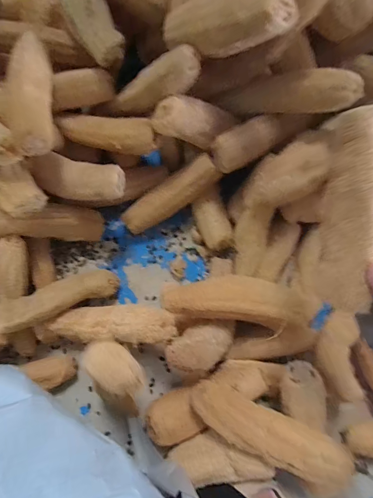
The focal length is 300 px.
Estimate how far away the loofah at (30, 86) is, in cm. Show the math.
Edge pixels: (26, 31), (33, 156)
Real size ≈ 20.6 cm
Size in the image = √((33 − 26)² + (156 − 31)²) = 125 px
Distance from the camera = focal length × real size ÷ size in the image = 300 × 20.6 ÷ 125 = 49.4 cm
